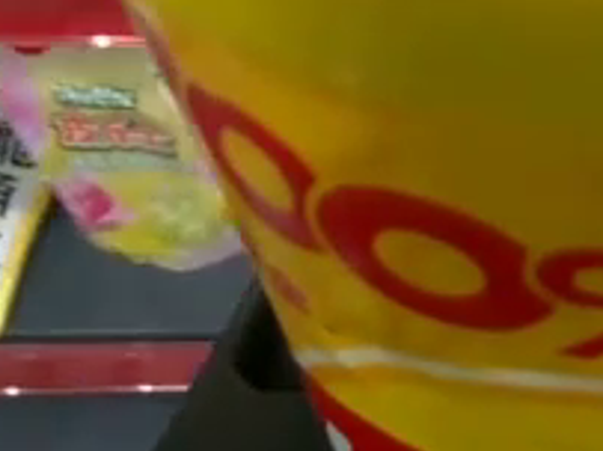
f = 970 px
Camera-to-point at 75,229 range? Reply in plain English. 74.7 cm from the camera.
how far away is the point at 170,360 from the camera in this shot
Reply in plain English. 72.4 cm from the camera.
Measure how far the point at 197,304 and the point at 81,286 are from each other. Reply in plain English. Estimated: 8.0 cm.
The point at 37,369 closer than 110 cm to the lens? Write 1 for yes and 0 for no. 1
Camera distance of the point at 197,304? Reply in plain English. Maybe 71.7 cm.
